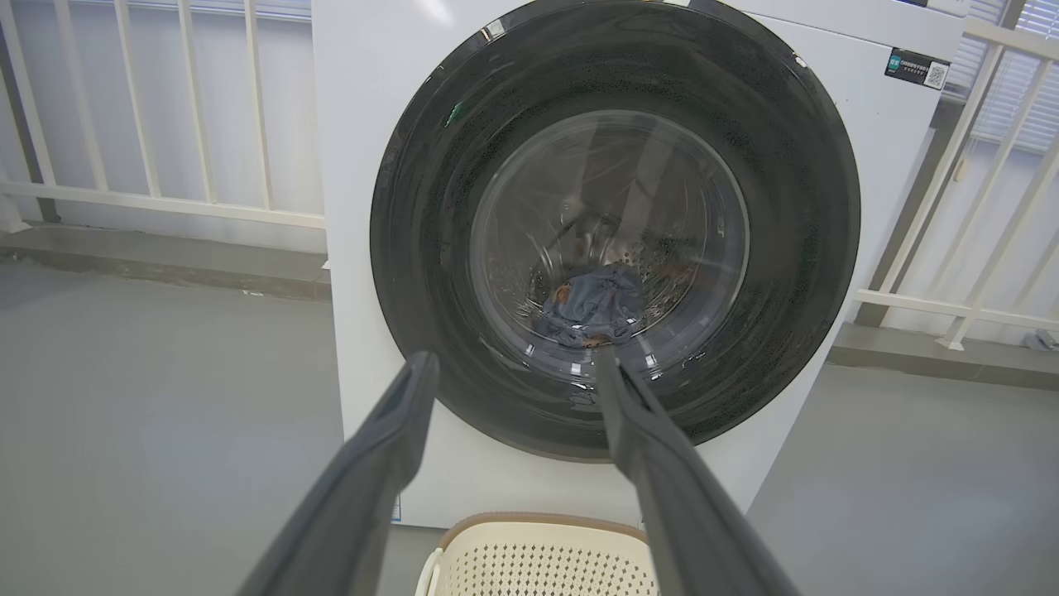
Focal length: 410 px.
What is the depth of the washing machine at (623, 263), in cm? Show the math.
True size ~ 56.4 cm
Opposite edges: (331, 263), (874, 263)
Size in pixels = 874 - 331 = 543 px
Depth = focal length * true size / size in pixels = 410 * 56.4 / 543 = 42.6 cm
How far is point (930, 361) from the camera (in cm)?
101.5
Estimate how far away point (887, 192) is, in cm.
38.1
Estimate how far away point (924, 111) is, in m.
0.354
